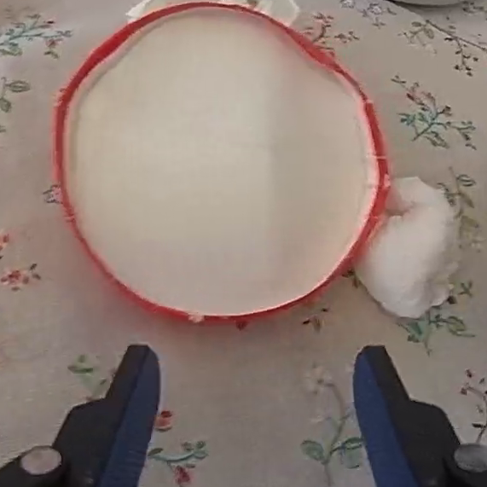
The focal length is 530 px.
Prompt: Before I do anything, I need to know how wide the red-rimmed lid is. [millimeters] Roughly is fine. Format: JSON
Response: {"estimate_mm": 112}

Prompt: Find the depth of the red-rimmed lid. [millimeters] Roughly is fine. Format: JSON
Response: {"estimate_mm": 184}

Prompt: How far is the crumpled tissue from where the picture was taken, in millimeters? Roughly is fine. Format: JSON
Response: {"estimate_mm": 178}

